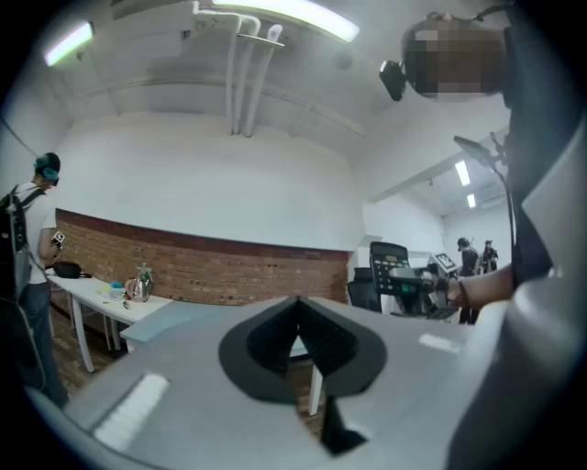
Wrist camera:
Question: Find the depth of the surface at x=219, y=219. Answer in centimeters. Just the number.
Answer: 122.9

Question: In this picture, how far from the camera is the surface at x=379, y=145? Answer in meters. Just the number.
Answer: 1.620

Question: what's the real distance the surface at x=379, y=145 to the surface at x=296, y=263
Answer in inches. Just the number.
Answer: 78.6

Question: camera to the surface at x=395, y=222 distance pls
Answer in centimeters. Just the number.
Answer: 240.6

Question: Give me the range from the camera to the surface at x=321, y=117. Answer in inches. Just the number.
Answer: 61.6

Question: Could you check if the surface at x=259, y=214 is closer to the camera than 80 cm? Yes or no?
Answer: no

